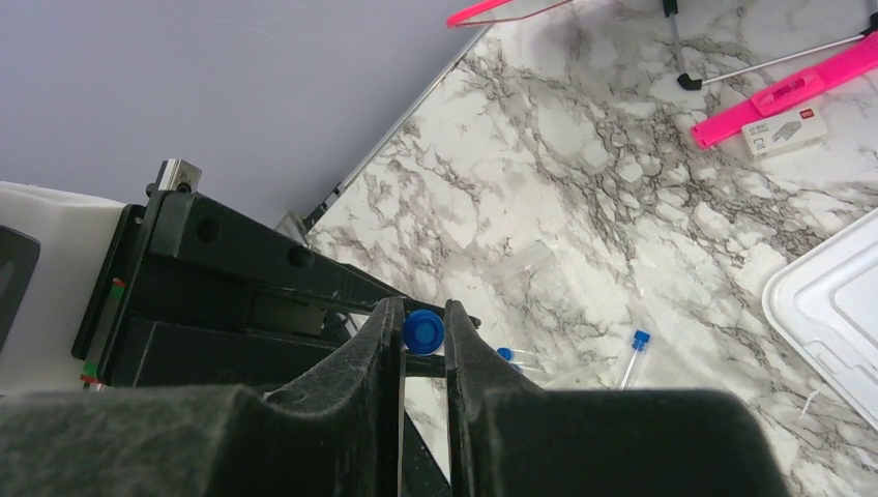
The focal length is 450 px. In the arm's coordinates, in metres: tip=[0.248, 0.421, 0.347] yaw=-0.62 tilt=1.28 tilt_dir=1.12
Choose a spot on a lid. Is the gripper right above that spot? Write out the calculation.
Lid: pixel (421, 326)
Where the gripper would land: (610, 380)
Offset right in the picture ≈ 0.007 m (measured parallel to the ground, though from here the point appears left of the landing spot)
Offset up in the picture ≈ -0.010 m (measured parallel to the ground, though from here the point appears above the landing spot)
Picture right, in the arm's axes = (cos(yaw), sin(yaw)) = (cos(-0.62), sin(-0.62)) = (0.814, -0.581)
Picture up, in the arm's axes = (-sin(yaw), cos(yaw)) = (0.581, 0.814)
Move = offset right · picture right + offset up · picture up = 0.007 · (0.814, -0.581) + (-0.010) · (0.581, 0.814) = (0.000, -0.012) m
Goal = tip + move = (0.248, 0.421) + (0.000, -0.012) = (0.248, 0.409) m
Length of the move = √(0.000² + (-0.012)²) = 0.012 m
Lined up (within 0.02 m)? 0.012 < 0.02, so yes
